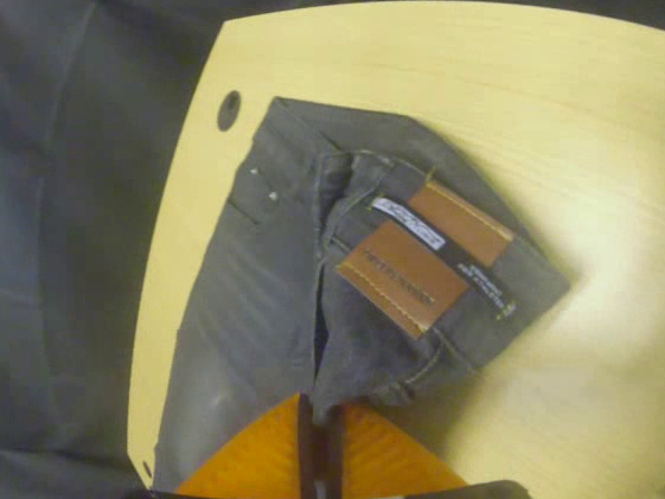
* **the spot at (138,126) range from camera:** 0.559 m.
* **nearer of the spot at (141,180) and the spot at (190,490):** The spot at (190,490).
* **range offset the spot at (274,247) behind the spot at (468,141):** 0.108 m.
